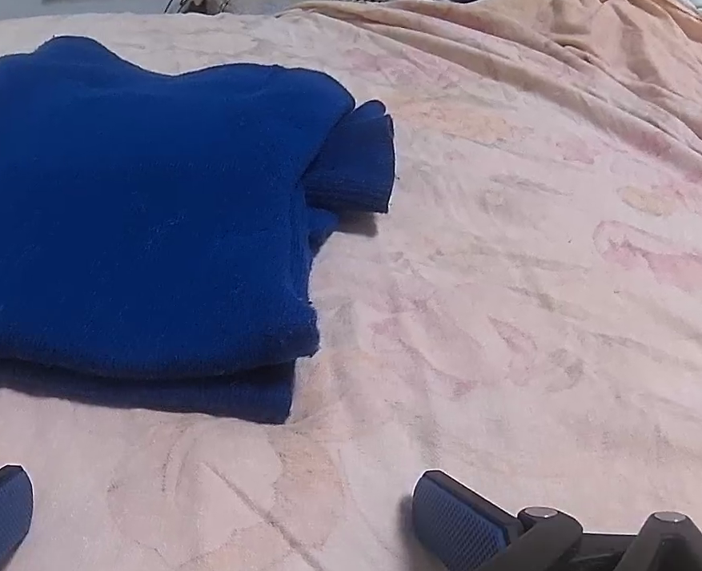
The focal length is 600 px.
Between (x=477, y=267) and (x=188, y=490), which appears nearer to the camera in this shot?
(x=188, y=490)

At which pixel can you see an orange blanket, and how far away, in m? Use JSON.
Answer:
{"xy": [639, 62], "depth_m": 0.594}

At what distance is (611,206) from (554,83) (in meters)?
0.204

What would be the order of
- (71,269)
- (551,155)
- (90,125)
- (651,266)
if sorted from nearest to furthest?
(71,269)
(90,125)
(651,266)
(551,155)

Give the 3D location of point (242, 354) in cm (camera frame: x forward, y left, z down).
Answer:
(16.3, 3.0, 1.9)

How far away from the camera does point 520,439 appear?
175 millimetres

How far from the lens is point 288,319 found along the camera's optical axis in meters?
0.164

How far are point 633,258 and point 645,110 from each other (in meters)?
0.247

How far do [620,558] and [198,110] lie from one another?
0.253 meters

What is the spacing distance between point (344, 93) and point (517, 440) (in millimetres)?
222

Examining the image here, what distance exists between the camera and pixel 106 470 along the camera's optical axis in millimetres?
147

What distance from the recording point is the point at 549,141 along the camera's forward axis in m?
0.404

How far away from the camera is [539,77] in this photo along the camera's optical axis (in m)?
0.498

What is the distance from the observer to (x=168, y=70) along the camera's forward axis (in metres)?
0.443

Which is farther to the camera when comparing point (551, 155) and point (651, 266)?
point (551, 155)

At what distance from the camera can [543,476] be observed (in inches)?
6.46

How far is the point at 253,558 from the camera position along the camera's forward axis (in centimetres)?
13.3

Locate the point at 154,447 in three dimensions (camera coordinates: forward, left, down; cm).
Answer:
(15.7, 5.5, 4.5)
